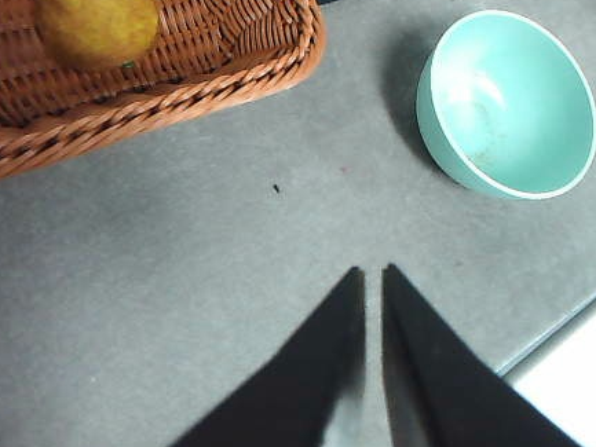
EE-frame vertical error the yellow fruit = 25 mm up
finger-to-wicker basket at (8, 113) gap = 249 mm
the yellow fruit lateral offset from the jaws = 126 mm left
